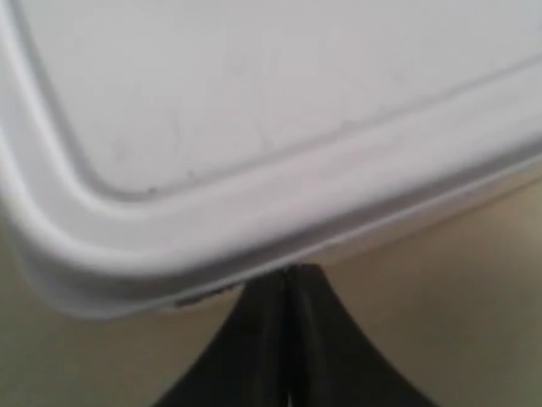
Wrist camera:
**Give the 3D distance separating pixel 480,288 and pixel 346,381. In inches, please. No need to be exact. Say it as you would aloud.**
four inches

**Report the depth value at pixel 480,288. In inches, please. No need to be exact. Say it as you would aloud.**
six inches

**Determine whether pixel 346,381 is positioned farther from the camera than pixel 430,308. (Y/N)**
N

